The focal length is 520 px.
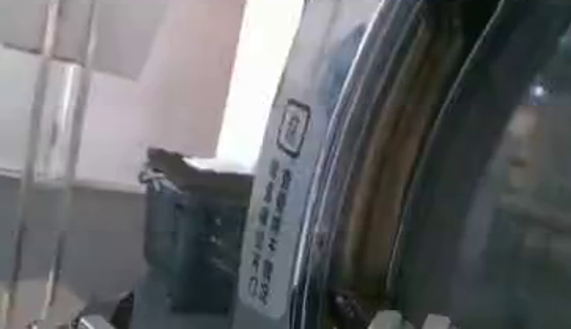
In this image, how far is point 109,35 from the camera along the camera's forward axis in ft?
4.465

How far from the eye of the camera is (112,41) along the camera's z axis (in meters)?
1.373

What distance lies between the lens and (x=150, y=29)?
4.721ft

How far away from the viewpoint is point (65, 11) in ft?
4.062

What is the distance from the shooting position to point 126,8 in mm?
1368
